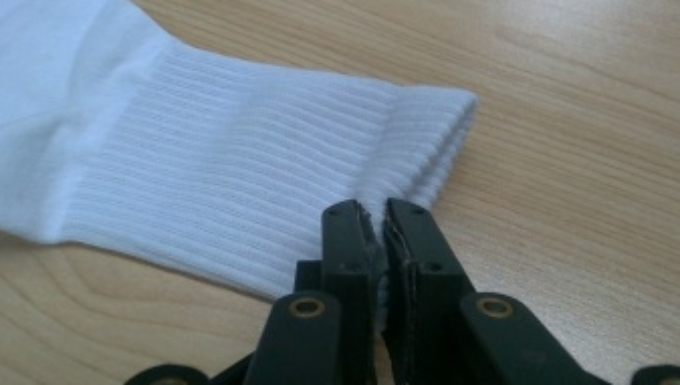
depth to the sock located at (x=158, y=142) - 137 millimeters.
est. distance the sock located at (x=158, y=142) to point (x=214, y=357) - 69 millimeters.
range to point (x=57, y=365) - 108 millimeters.
